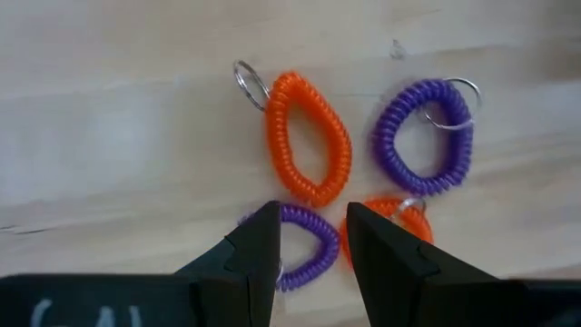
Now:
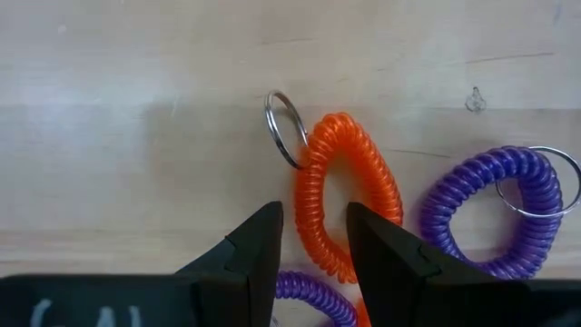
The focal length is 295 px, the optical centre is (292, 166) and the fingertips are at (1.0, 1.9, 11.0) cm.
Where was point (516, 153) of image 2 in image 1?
[430, 83]
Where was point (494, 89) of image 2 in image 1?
[408, 41]
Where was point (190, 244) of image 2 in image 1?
[195, 195]
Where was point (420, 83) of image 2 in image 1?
[353, 41]
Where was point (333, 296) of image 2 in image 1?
[316, 219]
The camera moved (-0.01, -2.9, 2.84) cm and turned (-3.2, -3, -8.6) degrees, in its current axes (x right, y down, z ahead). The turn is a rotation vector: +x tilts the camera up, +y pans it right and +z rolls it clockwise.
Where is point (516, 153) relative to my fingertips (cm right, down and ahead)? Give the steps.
Same point in image 1: (430, 83)
Lens distortion: small
With the camera's turn undone = (430, 83) rotated by (3.2, 3, 8.6) degrees = (464, 86)
Shift in y = 86 − 153 = -67 px
Pixels from centre = 86 − 166 = -80 px
Depth = (focal length × move down − pixels from centre × move ahead) / shift = (295 × (-2.9) − (-80) × 2.84) / (-67) = (-855.5 − (-227.2)) / (-67) = -628.3 / (-67) = 9.4 cm
Right of the camera = (x − centre x) × depth / focal length = (516 − 292) × 9.4 / 295 = 7.1 cm
Down from the camera = (y − centre y) × depth / focal length = (153 − 166) × 9.4 / 295 = -0.4 cm
From the fingertips = (right, down, depth) − fingertips = (7.1, -0.4, 9.4) − (1.0, 1.9, 11.0) = (6.1, -2.3, -1.6) cm
Between the fingers? no
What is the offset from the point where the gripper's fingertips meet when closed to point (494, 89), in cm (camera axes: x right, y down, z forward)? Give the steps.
Same point in image 1: (408, 41)
Lens distortion: small
With the camera's turn undone = (408, 41) rotated by (3.2, 3, 8.6) degrees = (449, 39)
Shift in y = 39 − 89 = -50 px
Pixels from centre = 39 − 166 = -127 px
Depth = (focal length × move down − pixels from centre × move ahead) / shift = (295 × (-2.9) − (-127) × 2.84) / (-50) = (-855.5 − (-360.68)) / (-50) = -494.82 / (-50) = 9.9 cm
Right of the camera = (x − centre x) × depth / focal length = (494 − 292) × 9.9 / 295 = 6.8 cm
Down from the camera = (y − centre y) × depth / focal length = (89 − 166) × 9.9 / 295 = -2.6 cm
From the fingertips = (right, down, depth) − fingertips = (6.8, -2.6, 9.9) − (1.0, 1.9, 11.0) = (5.8, -4.5, -1.1) cm
Between the fingers? no
